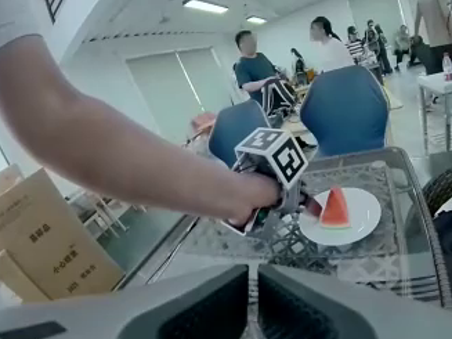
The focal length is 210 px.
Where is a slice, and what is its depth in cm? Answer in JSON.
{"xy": [333, 216], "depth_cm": 36.6}
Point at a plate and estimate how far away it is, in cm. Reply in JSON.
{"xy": [364, 209], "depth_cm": 36.6}
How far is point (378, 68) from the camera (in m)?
3.097
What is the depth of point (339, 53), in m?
1.929
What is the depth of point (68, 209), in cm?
124.2
